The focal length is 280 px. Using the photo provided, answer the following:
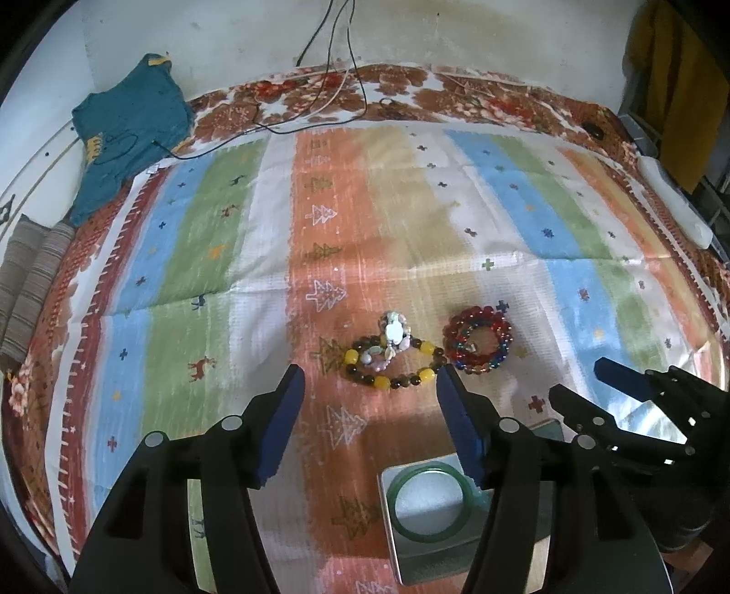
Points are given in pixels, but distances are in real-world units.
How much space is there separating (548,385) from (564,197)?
1.267 ft

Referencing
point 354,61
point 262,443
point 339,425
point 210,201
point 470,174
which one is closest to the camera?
point 262,443

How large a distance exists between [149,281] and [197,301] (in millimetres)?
112

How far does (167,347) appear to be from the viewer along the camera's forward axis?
0.25 metres

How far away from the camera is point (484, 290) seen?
299mm

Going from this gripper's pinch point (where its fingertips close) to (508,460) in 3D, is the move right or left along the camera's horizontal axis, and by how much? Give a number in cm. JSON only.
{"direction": "right", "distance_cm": 3.7}

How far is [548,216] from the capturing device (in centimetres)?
38.0

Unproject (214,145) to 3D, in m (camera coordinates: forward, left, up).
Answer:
(0.494, 0.353, 0.355)

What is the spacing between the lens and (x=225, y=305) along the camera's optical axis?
27.5cm

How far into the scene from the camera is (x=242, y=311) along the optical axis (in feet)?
0.90

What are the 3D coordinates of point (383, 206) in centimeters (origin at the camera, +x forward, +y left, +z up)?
(37.0, -1.9, 13.0)

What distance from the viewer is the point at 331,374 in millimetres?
248

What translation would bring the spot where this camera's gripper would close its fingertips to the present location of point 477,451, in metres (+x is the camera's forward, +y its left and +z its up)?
(-0.062, -0.031, -0.009)

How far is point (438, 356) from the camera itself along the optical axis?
26.1 centimetres

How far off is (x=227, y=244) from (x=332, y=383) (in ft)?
0.76

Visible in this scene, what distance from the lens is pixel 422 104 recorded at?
585 mm

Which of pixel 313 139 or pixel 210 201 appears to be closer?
pixel 210 201

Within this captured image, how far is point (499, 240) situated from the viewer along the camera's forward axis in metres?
0.34

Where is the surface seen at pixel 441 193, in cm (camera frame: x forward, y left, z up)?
(38.9, -10.7, 16.1)

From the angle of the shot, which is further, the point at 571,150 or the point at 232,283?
the point at 571,150

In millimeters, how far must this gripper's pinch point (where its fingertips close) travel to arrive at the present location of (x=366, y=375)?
120

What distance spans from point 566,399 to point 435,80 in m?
0.87

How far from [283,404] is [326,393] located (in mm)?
150

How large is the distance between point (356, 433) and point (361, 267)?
176mm

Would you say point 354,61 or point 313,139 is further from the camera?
point 354,61

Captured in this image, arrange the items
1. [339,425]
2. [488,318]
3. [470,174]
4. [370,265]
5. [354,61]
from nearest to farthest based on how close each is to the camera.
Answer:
[339,425] < [488,318] < [370,265] < [470,174] < [354,61]

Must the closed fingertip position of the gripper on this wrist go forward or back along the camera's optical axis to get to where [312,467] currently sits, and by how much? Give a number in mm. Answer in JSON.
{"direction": "forward", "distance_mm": 66}
